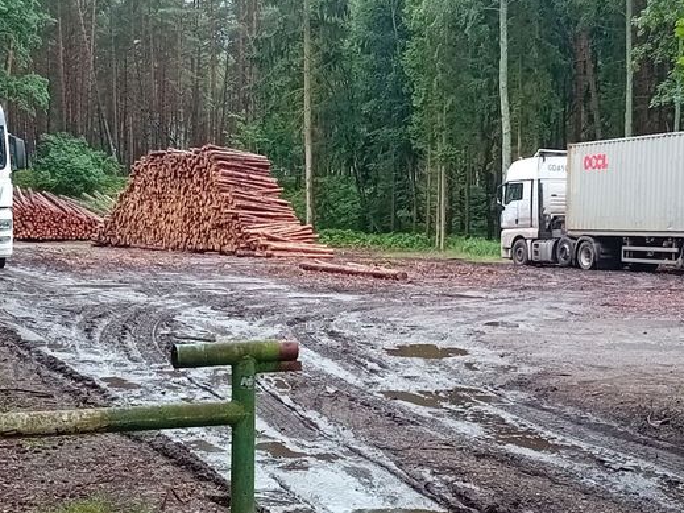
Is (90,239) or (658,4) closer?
(658,4)

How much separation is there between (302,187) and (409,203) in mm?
5329

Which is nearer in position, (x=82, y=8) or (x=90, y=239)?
(x=90, y=239)

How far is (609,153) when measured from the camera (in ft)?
91.8

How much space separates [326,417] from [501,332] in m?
6.10

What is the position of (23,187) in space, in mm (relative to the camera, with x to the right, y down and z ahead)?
(-12892, -2766, 43618)

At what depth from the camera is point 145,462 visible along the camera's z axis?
6.62 meters

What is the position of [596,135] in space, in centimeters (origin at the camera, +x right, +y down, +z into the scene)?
(1072, -510, 4354)

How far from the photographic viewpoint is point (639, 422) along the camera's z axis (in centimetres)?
810

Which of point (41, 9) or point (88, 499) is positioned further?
point (41, 9)

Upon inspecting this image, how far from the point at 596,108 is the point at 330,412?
121ft

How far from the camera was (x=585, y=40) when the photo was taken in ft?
143

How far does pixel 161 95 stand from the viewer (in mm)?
61825

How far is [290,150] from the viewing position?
51794 millimetres

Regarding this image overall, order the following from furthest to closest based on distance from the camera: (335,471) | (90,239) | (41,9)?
(41,9) → (90,239) → (335,471)

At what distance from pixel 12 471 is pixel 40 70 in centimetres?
5967

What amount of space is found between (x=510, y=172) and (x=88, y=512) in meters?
29.2

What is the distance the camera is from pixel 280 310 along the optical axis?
1613cm

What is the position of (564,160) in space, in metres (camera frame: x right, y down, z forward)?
(6.92, -2.98, 32.13)

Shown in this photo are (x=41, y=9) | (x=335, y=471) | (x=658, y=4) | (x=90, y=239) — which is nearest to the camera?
(x=335, y=471)

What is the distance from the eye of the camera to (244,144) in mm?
54996

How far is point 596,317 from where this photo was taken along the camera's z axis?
16195mm

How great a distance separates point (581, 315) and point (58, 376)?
9.23 m
